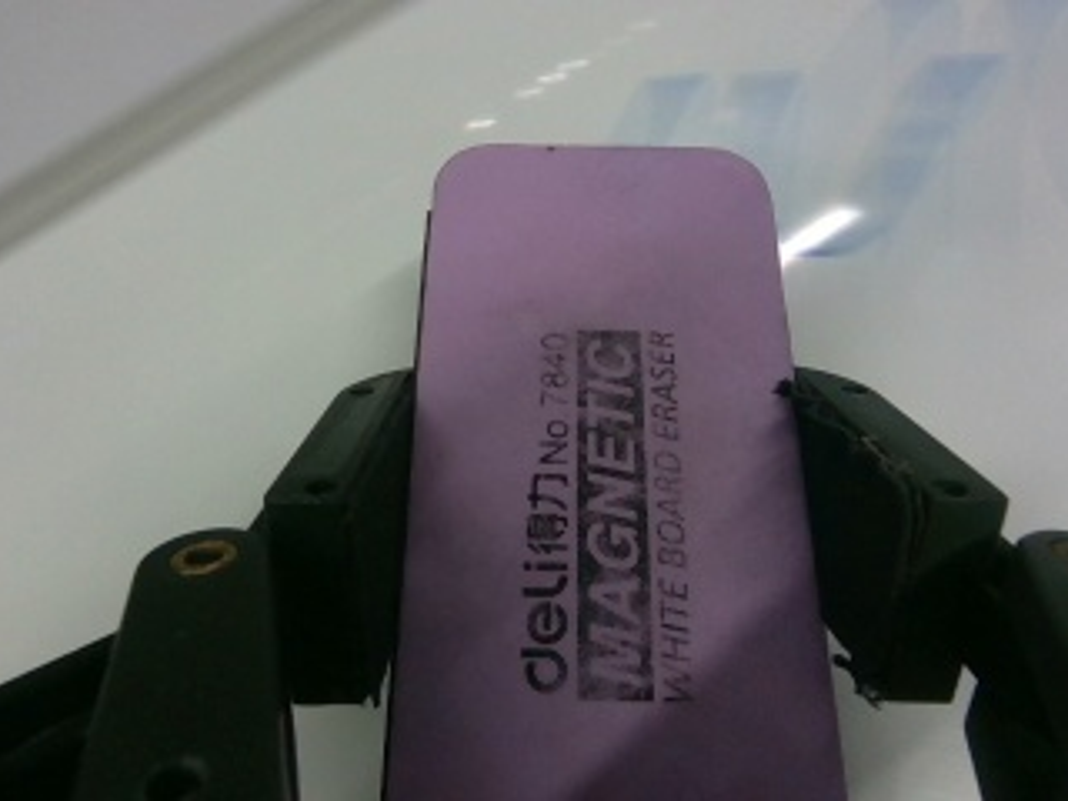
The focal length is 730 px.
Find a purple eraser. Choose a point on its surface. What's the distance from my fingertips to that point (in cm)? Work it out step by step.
Where the fingertips would meet: pixel (592, 449), depth ≈ 11.4 cm
Purple eraser: pixel (612, 675), depth ≈ 7.5 cm
Ahead = object depth - fingertip depth = 7.5 - 11.4 = -3.9 cm
Right of the fingertips ≈ -0.1 cm
Down from the fingertips ≈ 2.1 cm
Straight-line distance = sqrt(ahead^2 + right^2 + down^2) = sqrt((-3.9)^2 + (-0.1)^2 + 2.1^2) = 4.4 cm
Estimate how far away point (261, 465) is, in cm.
13.4
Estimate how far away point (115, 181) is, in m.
0.164
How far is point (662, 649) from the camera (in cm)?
7.6
